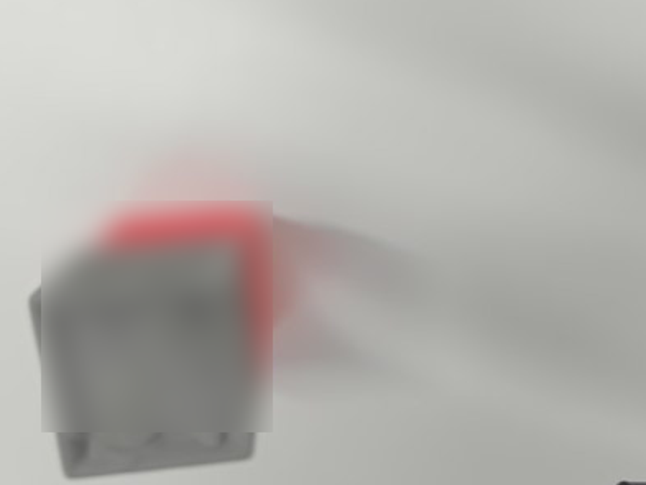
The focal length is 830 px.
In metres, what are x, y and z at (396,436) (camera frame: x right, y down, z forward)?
(0.031, 0.081, 0.345)

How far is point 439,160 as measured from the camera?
12.61 inches

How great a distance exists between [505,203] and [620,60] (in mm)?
65

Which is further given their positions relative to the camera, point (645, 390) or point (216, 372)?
point (645, 390)

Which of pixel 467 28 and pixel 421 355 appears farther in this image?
pixel 421 355

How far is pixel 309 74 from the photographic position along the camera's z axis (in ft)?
1.03

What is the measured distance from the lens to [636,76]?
315mm

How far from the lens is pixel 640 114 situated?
1.043 ft

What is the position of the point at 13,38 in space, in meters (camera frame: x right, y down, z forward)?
(-0.114, -0.075, 0.308)

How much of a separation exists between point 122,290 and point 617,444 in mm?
227

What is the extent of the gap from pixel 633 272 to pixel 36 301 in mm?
227

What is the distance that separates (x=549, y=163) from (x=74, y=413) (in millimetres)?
197

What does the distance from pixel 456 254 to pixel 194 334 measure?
139mm

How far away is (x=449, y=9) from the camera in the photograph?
0.31 m

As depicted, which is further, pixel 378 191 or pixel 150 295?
pixel 378 191

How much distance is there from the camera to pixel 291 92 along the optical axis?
31.4 centimetres

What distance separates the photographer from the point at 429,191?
12.72 inches

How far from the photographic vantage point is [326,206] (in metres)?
0.32

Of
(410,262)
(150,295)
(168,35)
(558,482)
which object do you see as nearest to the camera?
(150,295)

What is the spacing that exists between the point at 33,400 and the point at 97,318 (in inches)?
5.50

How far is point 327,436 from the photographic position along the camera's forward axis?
0.34m

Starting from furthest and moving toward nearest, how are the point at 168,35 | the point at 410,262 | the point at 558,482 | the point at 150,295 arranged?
the point at 558,482 → the point at 410,262 → the point at 168,35 → the point at 150,295

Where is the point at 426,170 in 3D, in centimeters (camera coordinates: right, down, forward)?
(3.9, -2.8, 32.1)
